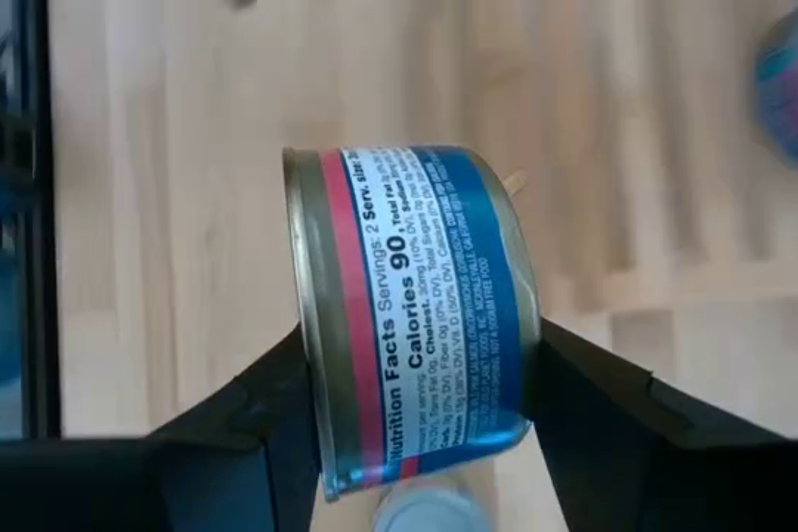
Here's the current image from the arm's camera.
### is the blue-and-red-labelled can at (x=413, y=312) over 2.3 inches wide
No

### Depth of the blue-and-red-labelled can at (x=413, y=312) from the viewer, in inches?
3.3 inches

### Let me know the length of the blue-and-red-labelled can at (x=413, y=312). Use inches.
2.6 inches

